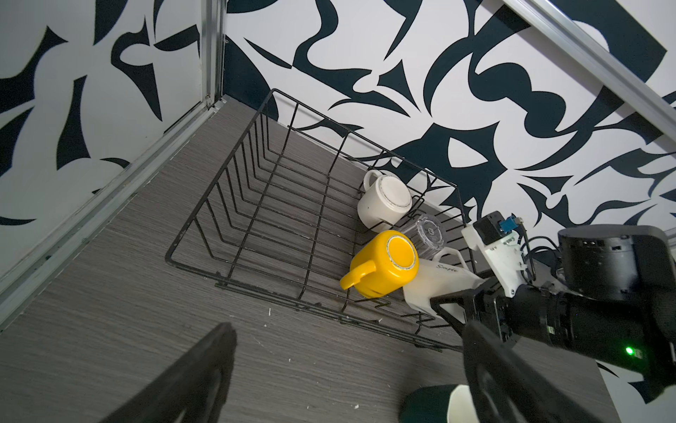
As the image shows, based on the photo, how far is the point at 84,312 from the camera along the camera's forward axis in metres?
0.26

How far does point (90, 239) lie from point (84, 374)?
148mm

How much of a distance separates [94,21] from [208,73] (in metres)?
0.25

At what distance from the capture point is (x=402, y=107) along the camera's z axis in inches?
21.00

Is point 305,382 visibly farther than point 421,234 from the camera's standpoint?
No

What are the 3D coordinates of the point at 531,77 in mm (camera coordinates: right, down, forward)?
(361, -229, 454)

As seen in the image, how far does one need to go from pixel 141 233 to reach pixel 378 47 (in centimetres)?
49.3

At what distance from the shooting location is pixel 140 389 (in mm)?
249

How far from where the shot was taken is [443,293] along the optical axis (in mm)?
332

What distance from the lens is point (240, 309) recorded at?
0.33m

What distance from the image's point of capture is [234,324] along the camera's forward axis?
1.035 feet

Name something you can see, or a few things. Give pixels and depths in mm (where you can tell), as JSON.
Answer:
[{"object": "black wire dish rack", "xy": [256, 204]}, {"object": "cream faceted mug", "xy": [443, 282], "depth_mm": 337}, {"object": "white mug", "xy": [384, 201], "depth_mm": 426}, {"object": "yellow mug", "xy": [387, 267], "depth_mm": 327}, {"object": "clear glass", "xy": [426, 234]}]

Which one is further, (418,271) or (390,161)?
(390,161)

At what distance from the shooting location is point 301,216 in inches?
17.86

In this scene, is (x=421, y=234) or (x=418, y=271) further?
(x=421, y=234)

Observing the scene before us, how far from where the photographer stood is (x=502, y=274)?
0.898 feet

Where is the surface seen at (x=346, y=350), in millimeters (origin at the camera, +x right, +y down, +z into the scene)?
(3, 212, 362)

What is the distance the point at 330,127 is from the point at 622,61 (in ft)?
1.82
